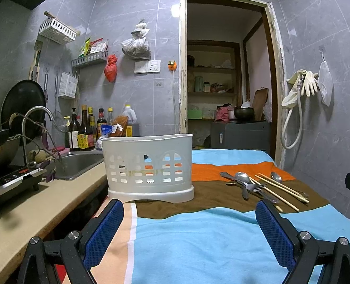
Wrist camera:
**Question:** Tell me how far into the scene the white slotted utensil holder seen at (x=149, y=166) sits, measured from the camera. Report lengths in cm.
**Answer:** 29 centimeters

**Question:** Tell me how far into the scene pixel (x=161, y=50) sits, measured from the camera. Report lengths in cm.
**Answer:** 95 centimeters

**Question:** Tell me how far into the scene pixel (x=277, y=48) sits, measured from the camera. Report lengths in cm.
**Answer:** 89 centimeters

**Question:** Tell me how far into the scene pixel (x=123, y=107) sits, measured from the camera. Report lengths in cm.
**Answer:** 101 centimeters

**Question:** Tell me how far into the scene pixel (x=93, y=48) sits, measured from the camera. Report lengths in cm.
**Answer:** 87 centimeters

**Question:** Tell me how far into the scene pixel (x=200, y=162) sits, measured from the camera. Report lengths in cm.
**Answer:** 56 centimeters

